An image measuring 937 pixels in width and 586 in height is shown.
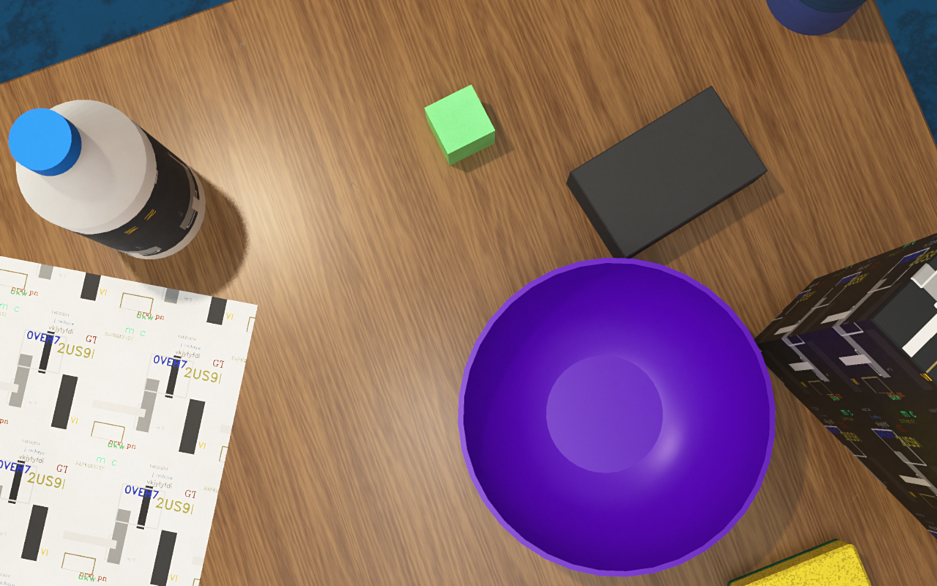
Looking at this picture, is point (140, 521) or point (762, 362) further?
point (140, 521)

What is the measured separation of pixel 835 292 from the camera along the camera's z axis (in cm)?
56.8

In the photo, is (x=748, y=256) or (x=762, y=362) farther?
(x=748, y=256)

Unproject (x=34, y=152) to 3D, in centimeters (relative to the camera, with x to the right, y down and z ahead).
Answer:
(-20.5, -6.6, 50.8)

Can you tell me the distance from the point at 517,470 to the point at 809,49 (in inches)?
12.74

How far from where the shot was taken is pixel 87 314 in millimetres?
673

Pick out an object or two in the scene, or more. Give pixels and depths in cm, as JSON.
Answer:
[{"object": "bottle", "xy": [106, 179], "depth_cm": 54.2}, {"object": "box", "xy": [665, 175], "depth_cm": 64.0}]

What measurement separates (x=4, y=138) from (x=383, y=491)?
0.330 metres

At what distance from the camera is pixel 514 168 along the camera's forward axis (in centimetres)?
67.9

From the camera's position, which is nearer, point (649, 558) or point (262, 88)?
point (649, 558)

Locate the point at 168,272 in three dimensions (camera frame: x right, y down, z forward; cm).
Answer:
(-18.8, -1.3, 67.5)

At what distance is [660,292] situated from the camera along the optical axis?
2.070ft

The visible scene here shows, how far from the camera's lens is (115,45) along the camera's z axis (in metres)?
0.691

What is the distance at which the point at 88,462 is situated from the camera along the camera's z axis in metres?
0.663

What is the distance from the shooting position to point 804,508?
0.654 meters

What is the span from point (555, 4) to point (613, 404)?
0.257 m

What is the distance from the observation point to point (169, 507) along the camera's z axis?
2.165ft

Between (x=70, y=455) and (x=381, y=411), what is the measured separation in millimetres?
194
